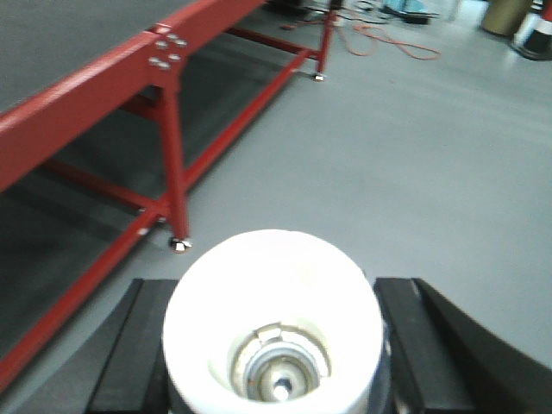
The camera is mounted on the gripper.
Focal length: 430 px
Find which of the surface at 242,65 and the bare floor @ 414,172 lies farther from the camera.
surface at 242,65
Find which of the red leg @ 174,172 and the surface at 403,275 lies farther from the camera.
surface at 403,275
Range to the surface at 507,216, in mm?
1752
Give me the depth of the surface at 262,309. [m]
0.118
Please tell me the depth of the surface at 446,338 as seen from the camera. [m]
0.101
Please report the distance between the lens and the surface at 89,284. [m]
1.245
